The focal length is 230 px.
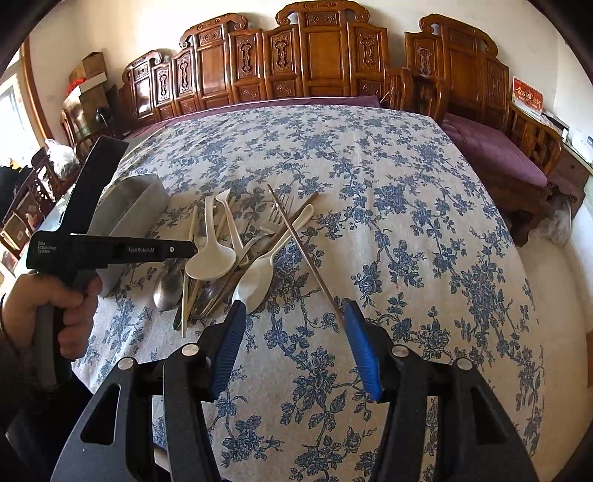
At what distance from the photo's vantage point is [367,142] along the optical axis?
15.67 inches

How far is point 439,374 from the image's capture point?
64mm

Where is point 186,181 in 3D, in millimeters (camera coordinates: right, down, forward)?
(-201, -127, 376)

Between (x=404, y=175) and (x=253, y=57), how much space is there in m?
1.281

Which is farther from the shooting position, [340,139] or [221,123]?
[221,123]

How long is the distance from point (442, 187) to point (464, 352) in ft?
0.830

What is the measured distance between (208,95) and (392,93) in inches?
44.70

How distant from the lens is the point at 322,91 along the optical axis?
1.042 metres

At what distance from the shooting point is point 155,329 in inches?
7.81

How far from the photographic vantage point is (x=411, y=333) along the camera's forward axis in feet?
0.569

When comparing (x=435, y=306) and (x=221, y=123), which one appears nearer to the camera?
(x=435, y=306)

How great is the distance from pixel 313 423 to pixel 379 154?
1.334 ft

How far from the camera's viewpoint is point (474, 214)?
0.833 feet

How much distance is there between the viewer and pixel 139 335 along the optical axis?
0.636 ft

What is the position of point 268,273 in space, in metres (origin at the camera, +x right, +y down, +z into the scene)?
(-0.025, 0.022, 0.214)

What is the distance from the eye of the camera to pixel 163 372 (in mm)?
62

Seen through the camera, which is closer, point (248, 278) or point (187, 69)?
point (248, 278)
